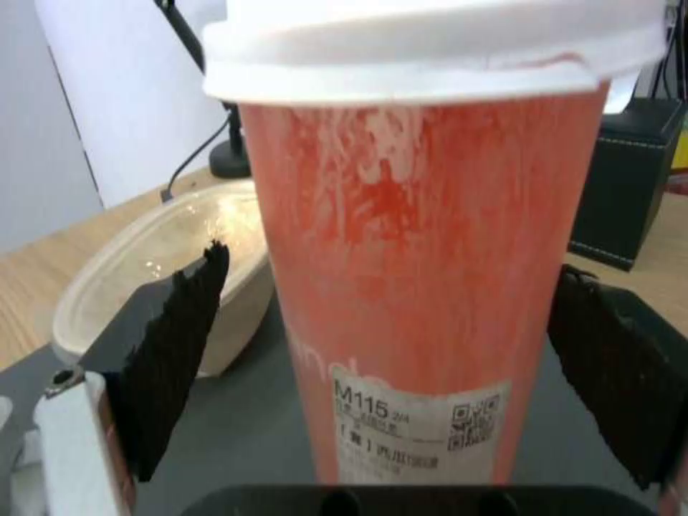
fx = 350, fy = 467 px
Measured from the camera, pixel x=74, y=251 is 47 cm away.
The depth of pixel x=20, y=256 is 47 cm.
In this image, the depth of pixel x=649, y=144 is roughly 28 cm.
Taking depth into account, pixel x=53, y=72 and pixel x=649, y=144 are 108 cm apart.
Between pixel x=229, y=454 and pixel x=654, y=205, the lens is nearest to pixel x=229, y=454.
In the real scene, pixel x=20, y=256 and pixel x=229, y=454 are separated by 46 cm, point to point.
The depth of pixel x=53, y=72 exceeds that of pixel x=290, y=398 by 55 cm.
